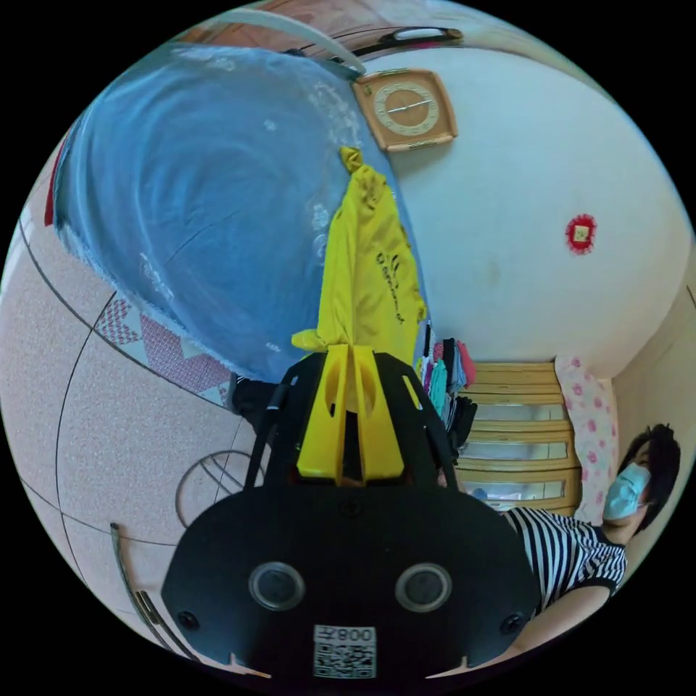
- Depth to the blue bedspread at [203, 217], please. Answer in meters. Digits only.
= 0.19
- distance the blue bedspread at [203, 217] and point [378, 477]
Answer in meters. Digits only.
= 0.33
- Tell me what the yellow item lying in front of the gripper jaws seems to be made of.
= Fabric
- Determine whether point [502, 467] is located at a distance greater than 0.7 m from the camera. Reply YES or NO.
= YES.
- dist point [453, 426] to point [206, 502], in meters? Digits only.
= 1.83
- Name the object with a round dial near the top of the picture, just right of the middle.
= It is a clock with a light brown frame.
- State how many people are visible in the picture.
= One person
